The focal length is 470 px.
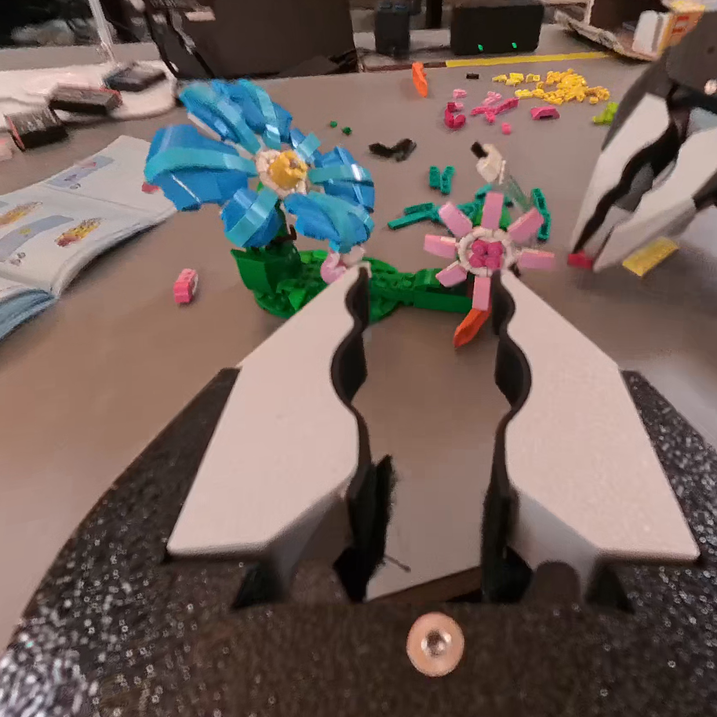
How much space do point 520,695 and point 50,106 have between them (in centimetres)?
58.7

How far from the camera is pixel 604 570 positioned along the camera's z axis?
0.06m

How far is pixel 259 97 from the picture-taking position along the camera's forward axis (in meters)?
0.25

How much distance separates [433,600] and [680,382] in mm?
168

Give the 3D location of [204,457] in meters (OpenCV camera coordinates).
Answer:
(-0.023, 0.015, 0.081)

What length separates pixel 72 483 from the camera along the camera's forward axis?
9.10 inches

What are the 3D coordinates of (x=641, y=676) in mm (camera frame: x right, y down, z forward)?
(29, 32, 46)

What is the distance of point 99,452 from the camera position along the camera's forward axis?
0.24 meters

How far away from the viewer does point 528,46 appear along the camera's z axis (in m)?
0.59

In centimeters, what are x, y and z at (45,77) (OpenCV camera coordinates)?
(-33.2, -31.3, 55.2)

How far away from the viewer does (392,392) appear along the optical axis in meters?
0.24

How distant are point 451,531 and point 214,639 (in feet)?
0.51

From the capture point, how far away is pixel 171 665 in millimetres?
55

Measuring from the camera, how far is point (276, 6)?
0.60 m

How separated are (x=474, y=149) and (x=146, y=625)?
207 mm

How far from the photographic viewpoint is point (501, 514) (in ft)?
0.26
